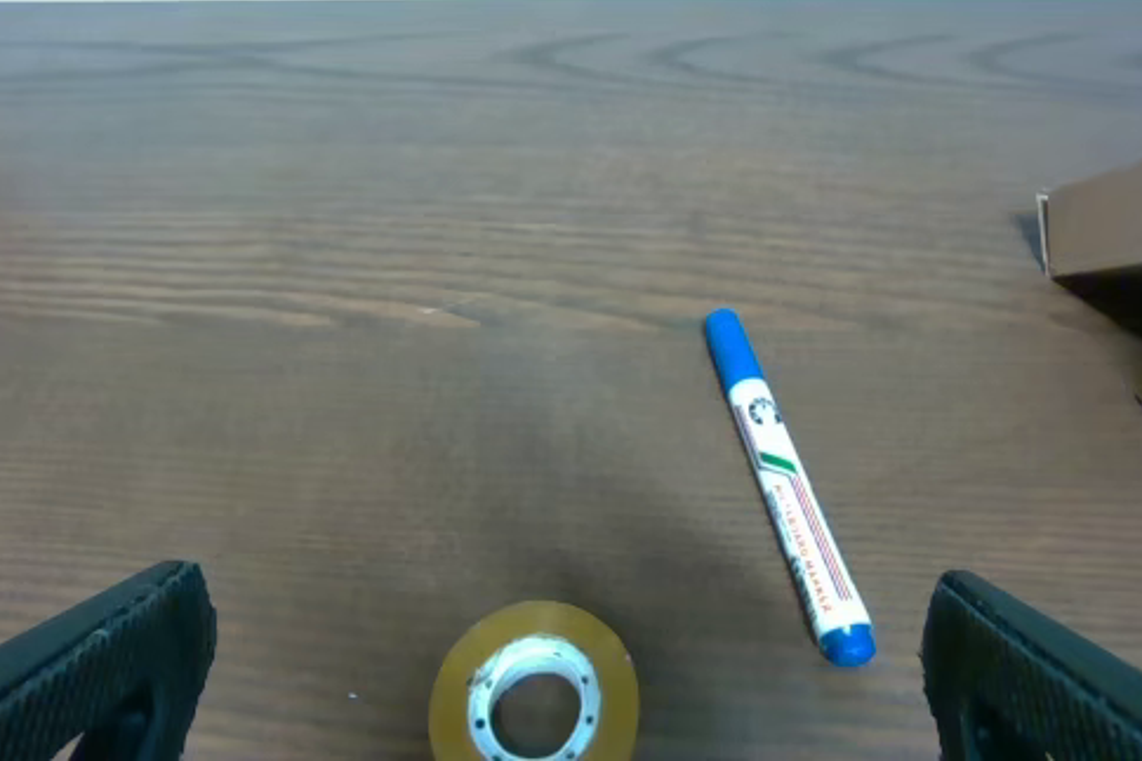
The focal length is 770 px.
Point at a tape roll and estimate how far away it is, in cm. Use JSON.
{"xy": [538, 639], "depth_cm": 21.5}
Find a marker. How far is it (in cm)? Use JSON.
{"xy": [820, 571], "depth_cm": 23.1}
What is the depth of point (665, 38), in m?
0.512
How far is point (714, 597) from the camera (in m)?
0.240
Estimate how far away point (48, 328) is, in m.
0.331
